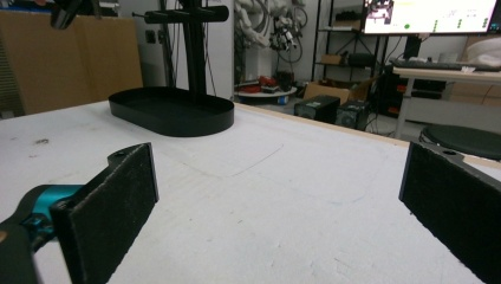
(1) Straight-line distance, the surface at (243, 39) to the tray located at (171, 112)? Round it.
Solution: Just about 287 centimetres.
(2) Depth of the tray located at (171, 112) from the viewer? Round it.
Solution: Looks like 52 centimetres.
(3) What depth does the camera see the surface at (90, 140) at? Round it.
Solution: The camera is 40 centimetres from the surface at (90, 140).
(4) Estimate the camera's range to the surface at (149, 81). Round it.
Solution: That's 263 centimetres.
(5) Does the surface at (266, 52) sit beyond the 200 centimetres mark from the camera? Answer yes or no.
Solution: yes
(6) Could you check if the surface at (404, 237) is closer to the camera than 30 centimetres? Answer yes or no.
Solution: yes
